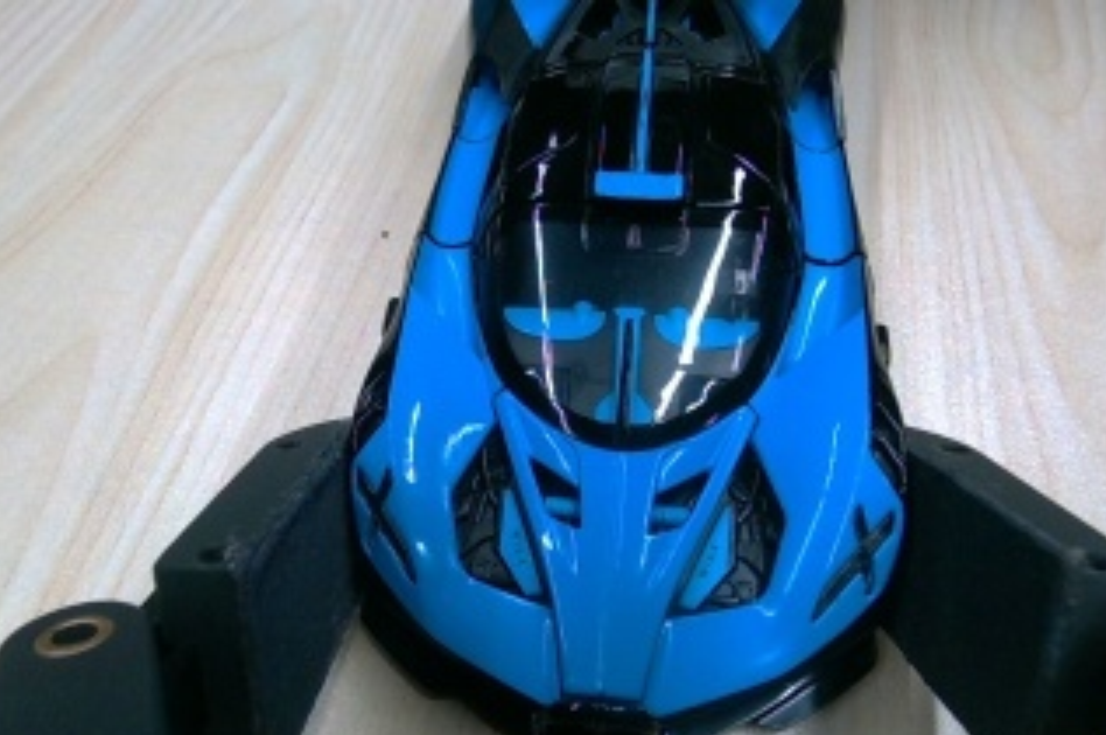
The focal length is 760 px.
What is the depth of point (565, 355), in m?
0.087
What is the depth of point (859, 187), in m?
0.144
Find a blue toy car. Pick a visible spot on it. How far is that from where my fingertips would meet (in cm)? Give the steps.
Where the fingertips would meet: pixel (607, 470), depth ≈ 11.4 cm
Blue toy car: pixel (628, 428), depth ≈ 8.3 cm
Forward = object depth - fingertip depth = 8.3 - 11.4 = -3.1 cm
Right of the fingertips ≈ 0.0 cm
Down from the fingertips ≈ -0.7 cm
Distance = √(forward² + right² + down²) = √((-3.1)² + 0.0² + (-0.7)²) = 3.2 cm
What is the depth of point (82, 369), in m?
0.131
